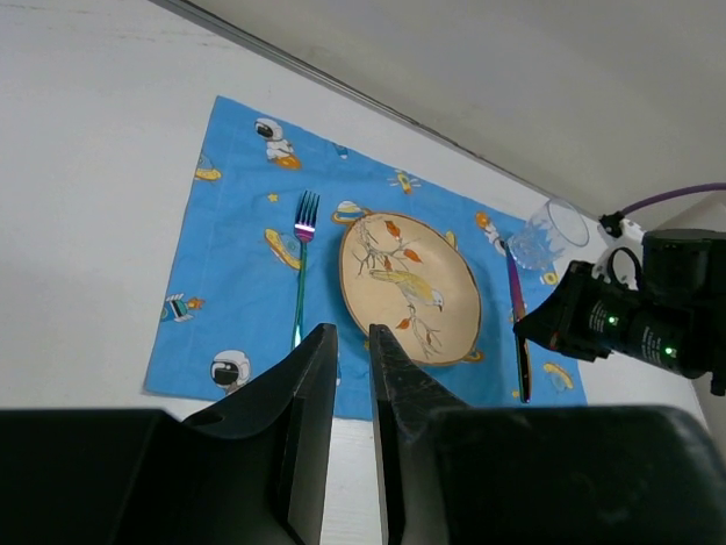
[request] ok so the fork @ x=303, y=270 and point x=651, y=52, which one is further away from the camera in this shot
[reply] It would be point x=651, y=52.
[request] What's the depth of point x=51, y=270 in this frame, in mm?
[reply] Point x=51, y=270 sits about 365 millimeters away.
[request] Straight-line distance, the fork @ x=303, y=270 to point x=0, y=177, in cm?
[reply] Best guess: 27.2 centimeters.
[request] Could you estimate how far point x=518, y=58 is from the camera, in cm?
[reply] Its depth is about 65.9 centimeters.
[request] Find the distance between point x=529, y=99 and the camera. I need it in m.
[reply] It's roughly 0.716 meters from the lens.
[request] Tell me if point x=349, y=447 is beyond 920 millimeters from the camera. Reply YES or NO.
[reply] NO
